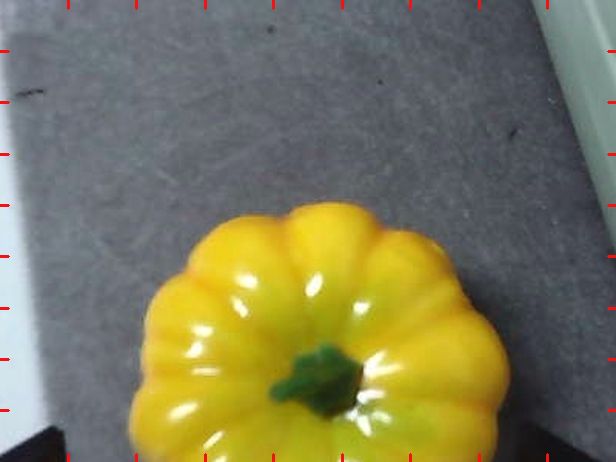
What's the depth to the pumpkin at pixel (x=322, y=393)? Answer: 5.0in
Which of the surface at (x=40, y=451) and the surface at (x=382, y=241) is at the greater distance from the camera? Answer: the surface at (x=382, y=241)
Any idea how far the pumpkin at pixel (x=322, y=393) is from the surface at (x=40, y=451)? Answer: 1.9in
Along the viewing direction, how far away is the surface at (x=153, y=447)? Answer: 5.0in
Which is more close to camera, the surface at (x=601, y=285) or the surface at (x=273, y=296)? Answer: the surface at (x=273, y=296)
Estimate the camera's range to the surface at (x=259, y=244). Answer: 5.5in
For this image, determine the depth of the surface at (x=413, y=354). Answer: 5.2in
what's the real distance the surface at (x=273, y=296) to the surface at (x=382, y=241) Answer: 1.0in
